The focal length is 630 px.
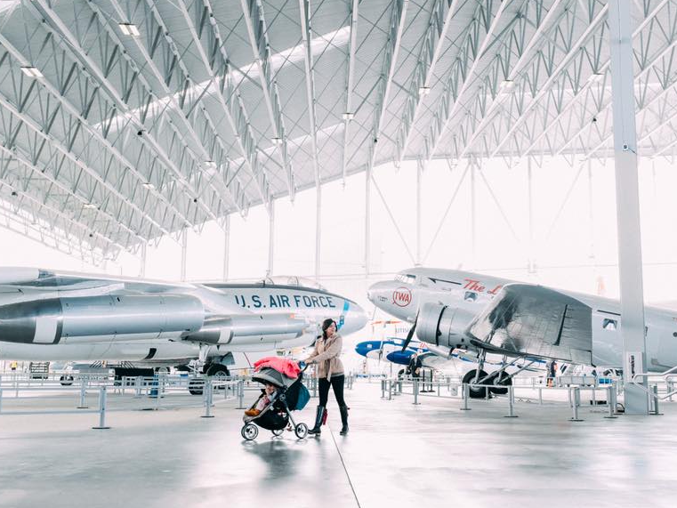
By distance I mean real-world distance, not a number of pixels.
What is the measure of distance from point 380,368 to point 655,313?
864 inches

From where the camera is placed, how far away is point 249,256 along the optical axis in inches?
1443

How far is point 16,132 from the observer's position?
81.6 ft

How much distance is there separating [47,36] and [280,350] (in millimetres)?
11050

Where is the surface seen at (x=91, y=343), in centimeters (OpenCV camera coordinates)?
(-528, 193, 1377)

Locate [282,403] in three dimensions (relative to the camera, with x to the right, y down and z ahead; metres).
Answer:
(-0.67, 1.81, 7.65)

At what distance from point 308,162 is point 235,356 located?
683 inches

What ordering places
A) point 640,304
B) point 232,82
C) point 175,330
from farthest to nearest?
point 232,82 > point 175,330 > point 640,304

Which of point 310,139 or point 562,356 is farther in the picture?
point 310,139

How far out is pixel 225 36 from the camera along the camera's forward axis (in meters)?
19.7

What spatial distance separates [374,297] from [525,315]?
210 inches

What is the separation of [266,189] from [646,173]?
2103cm

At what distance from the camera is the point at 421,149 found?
34.5m

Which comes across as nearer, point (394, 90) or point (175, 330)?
point (175, 330)

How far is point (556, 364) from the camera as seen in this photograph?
25836mm

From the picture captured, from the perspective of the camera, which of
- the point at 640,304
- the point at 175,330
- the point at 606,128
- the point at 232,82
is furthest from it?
the point at 606,128

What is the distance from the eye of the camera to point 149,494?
4.32m

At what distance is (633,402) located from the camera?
11.2 metres

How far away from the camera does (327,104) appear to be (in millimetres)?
27134

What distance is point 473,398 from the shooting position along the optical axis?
16.8 meters

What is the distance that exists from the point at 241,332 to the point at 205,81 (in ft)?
36.4

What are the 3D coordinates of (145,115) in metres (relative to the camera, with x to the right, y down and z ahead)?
(-6.85, -4.94, 22.87)

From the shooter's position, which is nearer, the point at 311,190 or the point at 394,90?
the point at 394,90
